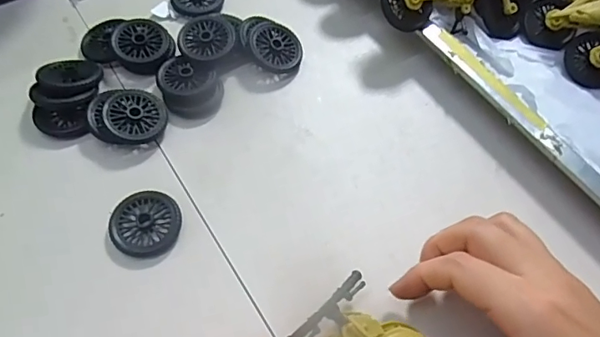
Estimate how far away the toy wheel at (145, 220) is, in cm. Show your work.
Opposite edges: (108, 223), (182, 223)
Physical size ≈ 4.0 cm
Apparent size = 182 − 108 = 74 px
Focal length ≈ 500 px
Distance from the camera = focal length × physical size / apparent size = 500 × 4.0 / 74 = 27.0 cm
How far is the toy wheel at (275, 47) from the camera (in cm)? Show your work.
Opposite edges: (249, 47), (302, 47)
Physical size ≈ 3.6 cm
Apparent size = 302 − 249 = 53 px
Distance from the camera = focal length × physical size / apparent size = 500 × 3.6 / 53 = 34.0 cm
